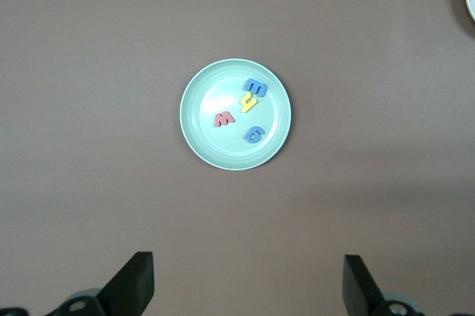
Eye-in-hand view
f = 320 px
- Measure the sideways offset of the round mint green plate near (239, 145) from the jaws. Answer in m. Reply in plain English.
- Roughly 0.046 m left for the round mint green plate near (239, 145).
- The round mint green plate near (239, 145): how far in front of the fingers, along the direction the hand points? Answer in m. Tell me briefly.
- Around 0.443 m forward.
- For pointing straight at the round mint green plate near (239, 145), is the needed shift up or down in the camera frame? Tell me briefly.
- Up, in its own frame.
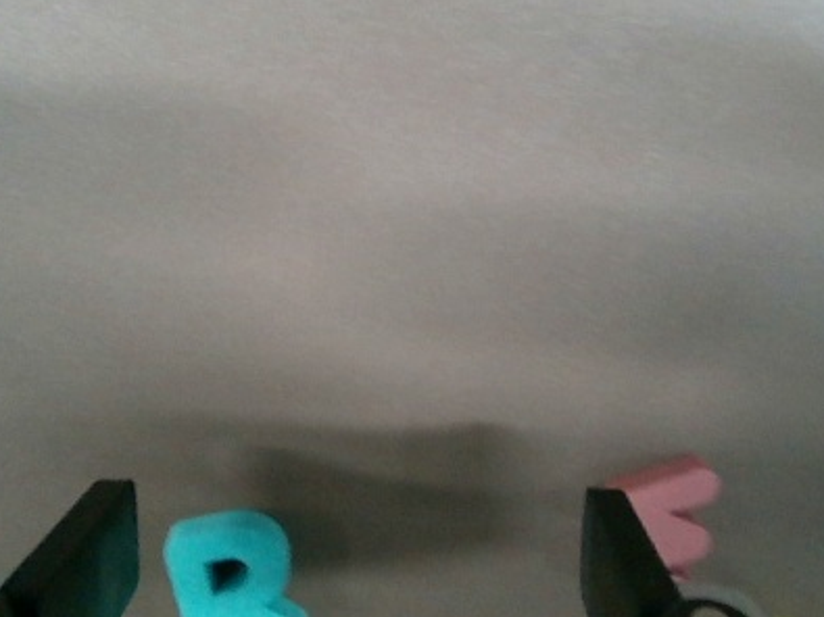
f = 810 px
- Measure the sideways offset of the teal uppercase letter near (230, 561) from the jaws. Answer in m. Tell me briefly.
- Roughly 0.030 m left for the teal uppercase letter near (230, 561).
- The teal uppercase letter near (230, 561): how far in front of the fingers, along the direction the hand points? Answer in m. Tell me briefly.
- Around 0.016 m forward.
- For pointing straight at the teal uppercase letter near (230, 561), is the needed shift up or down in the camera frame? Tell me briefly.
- Down, in its own frame.
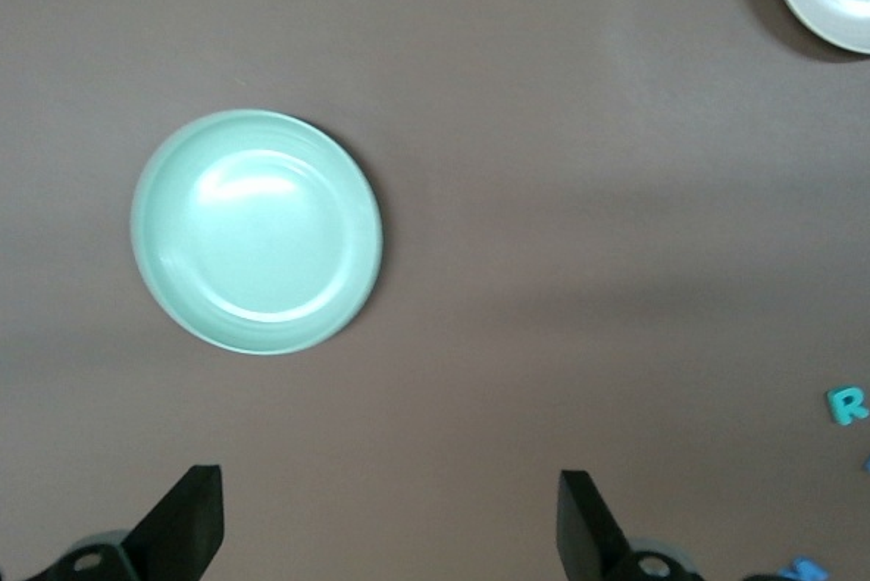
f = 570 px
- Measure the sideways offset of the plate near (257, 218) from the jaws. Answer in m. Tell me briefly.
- Roughly 0.134 m left for the plate near (257, 218).
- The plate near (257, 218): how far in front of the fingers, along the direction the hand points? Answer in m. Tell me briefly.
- Around 0.326 m forward.
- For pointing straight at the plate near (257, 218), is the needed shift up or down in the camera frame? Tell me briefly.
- Up, in its own frame.
